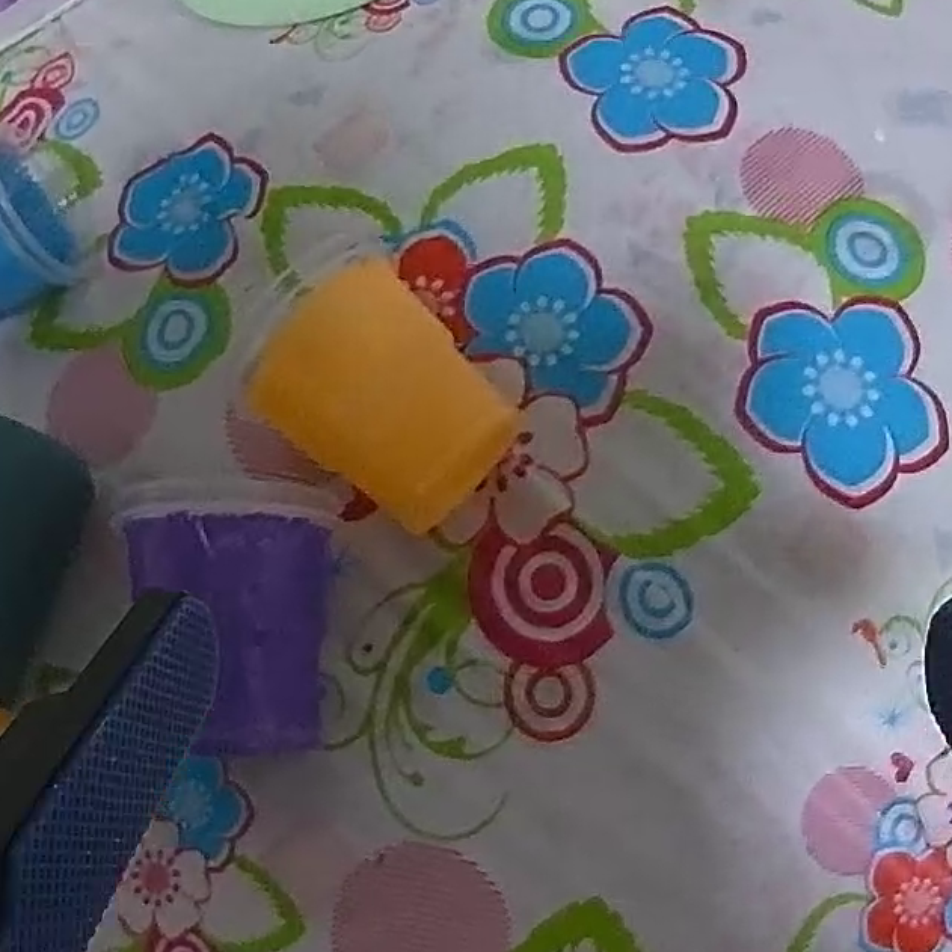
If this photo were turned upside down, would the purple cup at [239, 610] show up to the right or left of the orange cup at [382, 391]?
right
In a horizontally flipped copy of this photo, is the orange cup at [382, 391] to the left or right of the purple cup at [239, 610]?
left
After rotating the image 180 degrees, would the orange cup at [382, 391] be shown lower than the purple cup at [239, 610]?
yes
